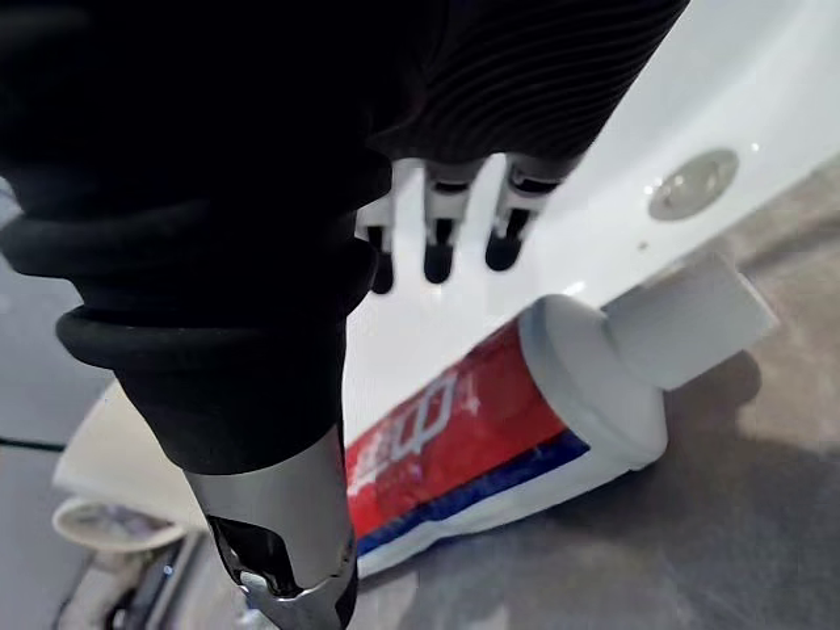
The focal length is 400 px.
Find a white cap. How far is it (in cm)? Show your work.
Location: (675, 328)
Opposite edges: (664, 280), (713, 365)
Span in the image = √((713 − 664)² + (365 − 280)²) = 98 px
Physical span ≈ 2.6 cm
Distance = focal length × physical span / span in the image = 400 × 2.6 / 98 = 10.6 cm
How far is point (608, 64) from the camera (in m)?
0.067
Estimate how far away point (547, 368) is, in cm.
11.0
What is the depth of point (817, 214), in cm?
13.1
